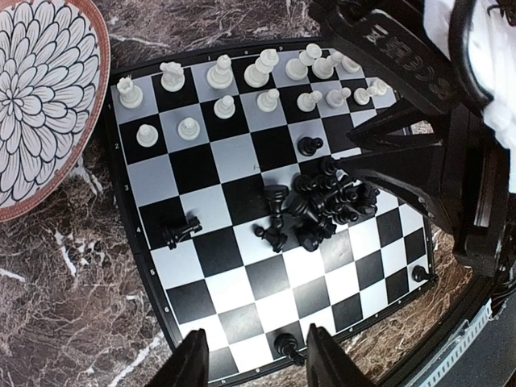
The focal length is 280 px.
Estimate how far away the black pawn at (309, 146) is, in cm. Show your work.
Physical span ~ 1.8 cm
Edge pixels: (297, 146), (321, 146)
Span in the image = 321 - 297 = 24 px
Depth = focal length * physical span / span in the image = 280 * 1.8 / 24 = 21.0 cm
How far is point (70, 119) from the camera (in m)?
0.178
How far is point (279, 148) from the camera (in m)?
0.213
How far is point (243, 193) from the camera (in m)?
0.206
